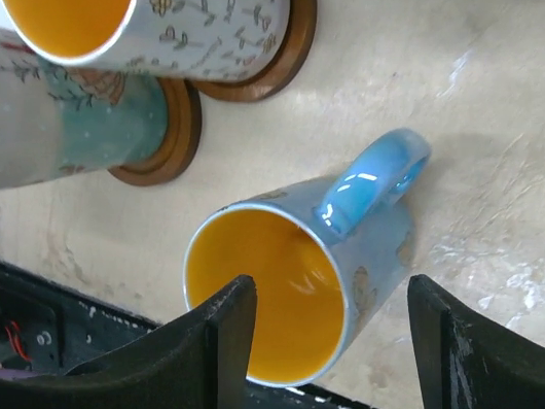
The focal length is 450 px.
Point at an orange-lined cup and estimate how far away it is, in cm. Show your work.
Pixel: (192, 31)
Endpoints: (17, 32), (284, 32)
Size in the image = 284 - 17 = 267 px
Real size ≈ 12.9 cm
Depth = focal length * real size / size in the image = 450 * 12.9 / 267 = 21.7 cm
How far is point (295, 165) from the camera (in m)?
0.300
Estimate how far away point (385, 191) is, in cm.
18.2
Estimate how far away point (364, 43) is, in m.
0.262
